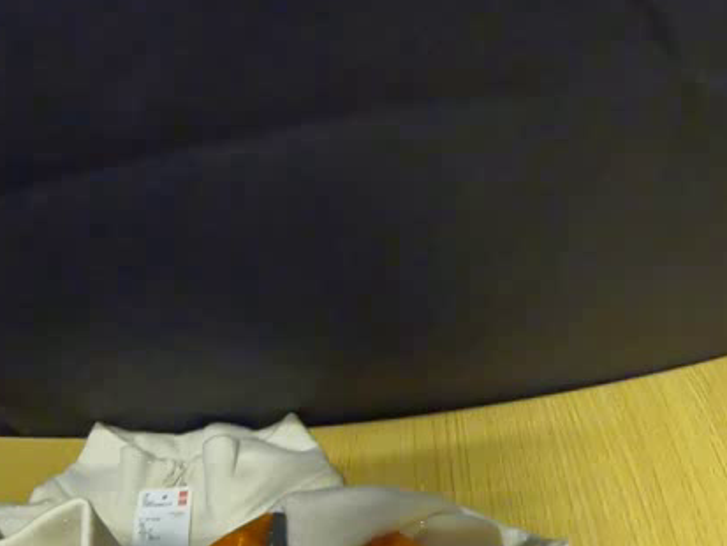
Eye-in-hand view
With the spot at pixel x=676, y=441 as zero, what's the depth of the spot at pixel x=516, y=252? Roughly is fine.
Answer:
That's about -75 mm.
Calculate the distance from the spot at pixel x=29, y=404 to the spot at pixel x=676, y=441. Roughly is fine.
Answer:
approx 427 mm
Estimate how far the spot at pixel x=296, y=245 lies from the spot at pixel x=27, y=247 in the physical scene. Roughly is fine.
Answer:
They're about 116 mm apart.
